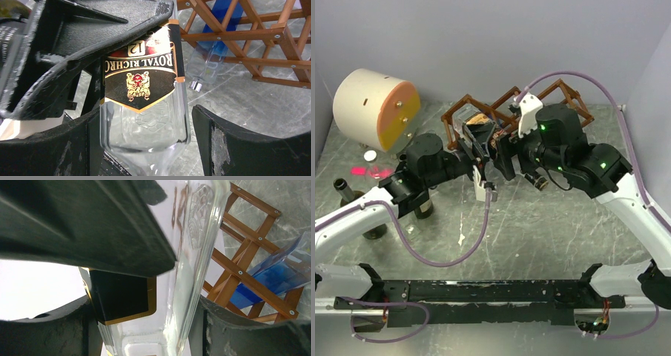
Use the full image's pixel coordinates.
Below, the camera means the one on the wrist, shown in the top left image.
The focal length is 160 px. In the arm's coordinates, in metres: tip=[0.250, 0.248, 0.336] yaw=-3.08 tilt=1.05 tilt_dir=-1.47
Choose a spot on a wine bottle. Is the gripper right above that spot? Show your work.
Wine bottle: pixel (144, 97)
Spot straight below the gripper: (152, 107)
Gap right in the picture: about 0.000 m
Gap up in the picture: about 0.005 m
Picture right, in the arm's axes = (cos(yaw), sin(yaw)) = (cos(-3.08), sin(-3.08)) = (-0.998, -0.062)
Picture up, in the arm's axes = (-sin(yaw), cos(yaw)) = (0.062, -0.998)
Move = gap right * picture right + gap up * picture up = 0.000 * (-0.998, -0.062) + 0.005 * (0.062, -0.998) = (0.000, -0.005) m
New position = tip + move = (0.250, 0.248) + (0.000, -0.005) = (0.250, 0.243) m
Length of the move = sqrt(0.000^2 + (-0.005)^2) = 0.005 m
Lined up (within 0.02 m)? 0.005 < 0.02, so yes
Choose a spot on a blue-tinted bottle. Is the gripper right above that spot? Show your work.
Blue-tinted bottle: pixel (207, 64)
Spot straight below the gripper: (152, 107)
Gap right in the picture: about 0.116 m
Gap up in the picture: about 0.127 m
Picture right, in the arm's axes = (cos(yaw), sin(yaw)) = (cos(-3.08), sin(-3.08)) = (-0.998, -0.062)
Picture up, in the arm's axes = (-sin(yaw), cos(yaw)) = (0.062, -0.998)
Move = gap right * picture right + gap up * picture up = 0.116 * (-0.998, -0.062) + 0.127 * (0.062, -0.998) = (-0.108, -0.134) m
New position = tip + move = (0.250, 0.248) + (-0.108, -0.134) = (0.142, 0.114) m
Length of the move = sqrt((-0.108)^2 + (-0.134)^2) = 0.172 m
Lined up (within 0.02 m)? 0.172 >= 0.02, so no
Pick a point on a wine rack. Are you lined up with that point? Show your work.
Wine rack: pixel (234, 35)
Spot straight below the gripper: (152, 107)
Gap right in the picture: about 0.141 m
Gap up in the picture: about 0.143 m
Picture right, in the arm's axes = (cos(yaw), sin(yaw)) = (cos(-3.08), sin(-3.08)) = (-0.998, -0.062)
Picture up, in the arm's axes = (-sin(yaw), cos(yaw)) = (0.062, -0.998)
Move = gap right * picture right + gap up * picture up = 0.141 * (-0.998, -0.062) + 0.143 * (0.062, -0.998) = (-0.132, -0.151) m
New position = tip + move = (0.250, 0.248) + (-0.132, -0.151) = (0.118, 0.097) m
Length of the move = sqrt((-0.132)^2 + (-0.151)^2) = 0.201 m
Lined up (within 0.02 m)? 0.201 >= 0.02, so no
